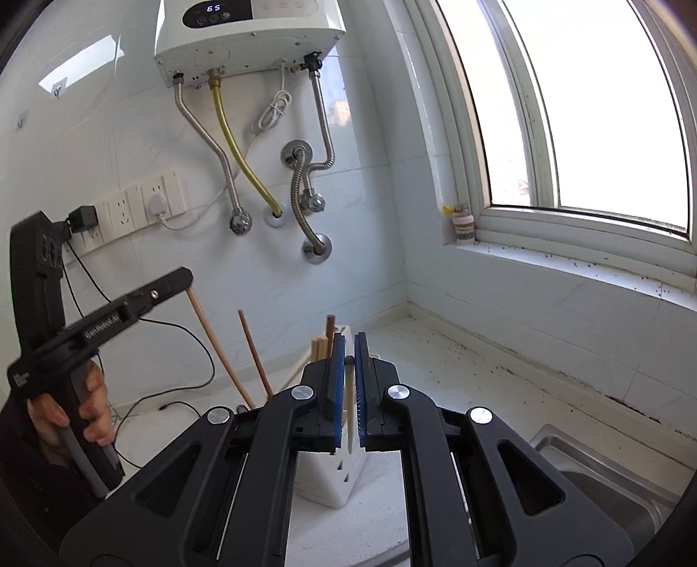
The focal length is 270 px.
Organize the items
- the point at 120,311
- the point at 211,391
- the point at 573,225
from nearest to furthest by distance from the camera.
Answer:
the point at 120,311 < the point at 573,225 < the point at 211,391

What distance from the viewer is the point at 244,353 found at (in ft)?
1.845

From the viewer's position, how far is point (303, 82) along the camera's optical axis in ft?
1.551

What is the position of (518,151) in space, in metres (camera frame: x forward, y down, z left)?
(0.390, -0.233, -0.322)

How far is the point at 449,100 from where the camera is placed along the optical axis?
1.436 feet

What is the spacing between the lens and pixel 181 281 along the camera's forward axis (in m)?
0.187

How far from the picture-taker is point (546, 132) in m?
0.323

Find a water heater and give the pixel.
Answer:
(244, 39)

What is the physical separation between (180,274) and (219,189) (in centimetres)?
34.5

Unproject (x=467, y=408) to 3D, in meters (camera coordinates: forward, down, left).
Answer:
(0.373, 0.220, -0.199)

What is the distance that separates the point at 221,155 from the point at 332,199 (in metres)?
0.255

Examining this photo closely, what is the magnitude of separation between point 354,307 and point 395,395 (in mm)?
581

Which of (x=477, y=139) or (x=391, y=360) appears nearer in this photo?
(x=477, y=139)

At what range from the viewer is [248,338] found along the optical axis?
26.6 cm

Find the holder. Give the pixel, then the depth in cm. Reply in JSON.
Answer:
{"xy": [337, 484], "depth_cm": 24.6}

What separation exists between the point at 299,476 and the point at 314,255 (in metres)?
0.431

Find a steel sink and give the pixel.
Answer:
(610,470)

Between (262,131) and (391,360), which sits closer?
(262,131)

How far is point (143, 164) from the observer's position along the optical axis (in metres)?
0.382

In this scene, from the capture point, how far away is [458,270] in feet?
1.667
